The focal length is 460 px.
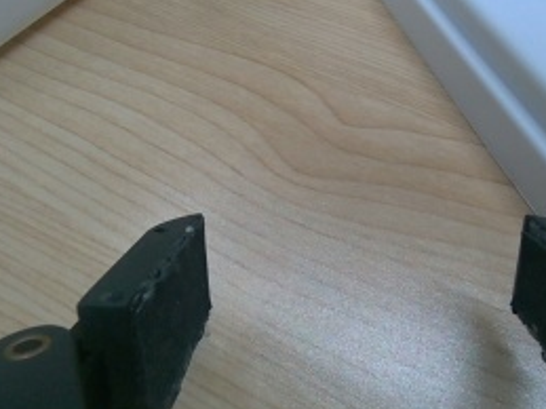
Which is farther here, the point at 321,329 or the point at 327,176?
the point at 327,176

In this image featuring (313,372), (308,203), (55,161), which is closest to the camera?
(313,372)

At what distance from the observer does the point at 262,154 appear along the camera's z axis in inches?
5.87

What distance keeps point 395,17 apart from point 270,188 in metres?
0.09

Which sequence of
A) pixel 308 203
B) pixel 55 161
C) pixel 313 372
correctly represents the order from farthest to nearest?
pixel 55 161 > pixel 308 203 > pixel 313 372

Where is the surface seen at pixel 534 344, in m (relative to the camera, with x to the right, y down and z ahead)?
(0.064, 0.034, 0.104)

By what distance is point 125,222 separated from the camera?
0.14 m

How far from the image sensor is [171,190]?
146 mm

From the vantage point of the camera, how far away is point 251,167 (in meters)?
0.15

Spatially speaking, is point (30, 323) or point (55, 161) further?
point (55, 161)

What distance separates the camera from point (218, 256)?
0.428ft

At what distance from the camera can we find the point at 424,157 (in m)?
0.14

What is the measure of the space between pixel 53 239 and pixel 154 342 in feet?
0.27

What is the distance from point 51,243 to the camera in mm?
140

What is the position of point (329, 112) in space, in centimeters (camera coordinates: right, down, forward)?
(2.0, -3.1, 15.6)

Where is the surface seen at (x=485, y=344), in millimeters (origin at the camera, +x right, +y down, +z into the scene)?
(52, 34, 106)

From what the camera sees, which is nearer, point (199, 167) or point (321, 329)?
point (321, 329)

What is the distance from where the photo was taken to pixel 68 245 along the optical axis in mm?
139

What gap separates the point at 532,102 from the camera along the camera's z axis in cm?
11.9

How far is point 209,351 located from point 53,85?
0.404 feet

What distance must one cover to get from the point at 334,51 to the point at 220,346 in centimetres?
11.6

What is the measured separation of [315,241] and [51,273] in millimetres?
74
